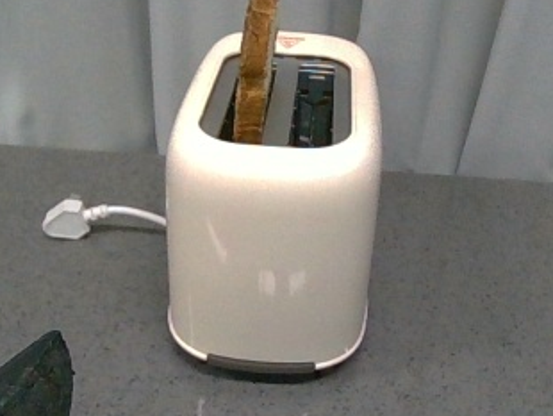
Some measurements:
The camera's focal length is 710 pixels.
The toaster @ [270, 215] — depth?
0.393 metres
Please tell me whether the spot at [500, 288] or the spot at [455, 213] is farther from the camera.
the spot at [455, 213]
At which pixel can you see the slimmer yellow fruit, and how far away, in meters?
not in frame
